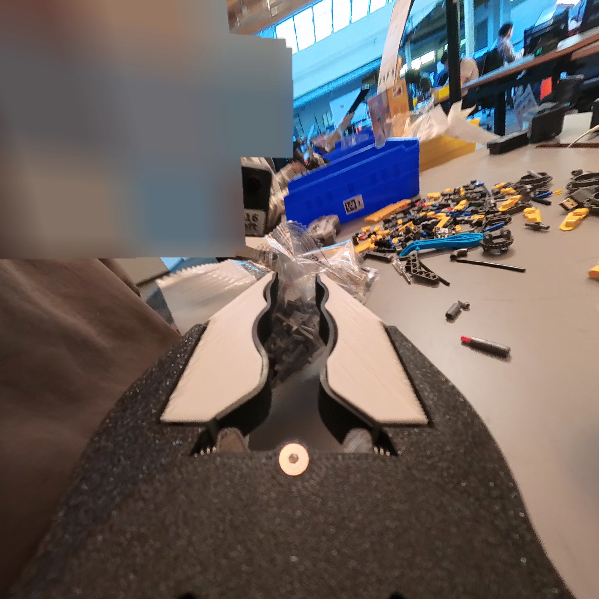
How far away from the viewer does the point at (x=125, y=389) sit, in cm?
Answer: roughly 21.8 centimetres
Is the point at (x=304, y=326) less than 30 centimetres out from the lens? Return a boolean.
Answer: true
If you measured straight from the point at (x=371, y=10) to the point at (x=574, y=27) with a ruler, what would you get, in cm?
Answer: roughly 339.0 centimetres
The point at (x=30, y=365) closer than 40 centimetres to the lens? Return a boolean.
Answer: true
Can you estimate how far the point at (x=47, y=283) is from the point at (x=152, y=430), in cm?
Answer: roughly 21.7 centimetres
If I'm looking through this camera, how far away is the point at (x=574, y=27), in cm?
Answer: roughly 338.8 centimetres
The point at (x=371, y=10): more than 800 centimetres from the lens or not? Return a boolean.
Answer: false
